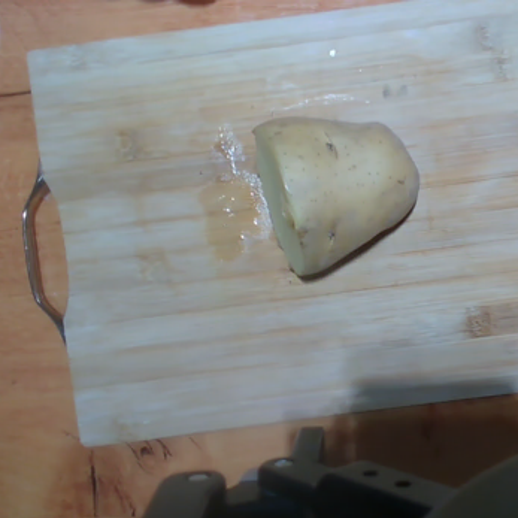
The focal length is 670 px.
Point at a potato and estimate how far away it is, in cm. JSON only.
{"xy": [338, 173], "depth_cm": 35.2}
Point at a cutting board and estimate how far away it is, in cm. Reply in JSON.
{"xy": [465, 312], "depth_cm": 41.2}
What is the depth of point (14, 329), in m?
0.43
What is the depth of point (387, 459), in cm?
42.8
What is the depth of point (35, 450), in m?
0.43
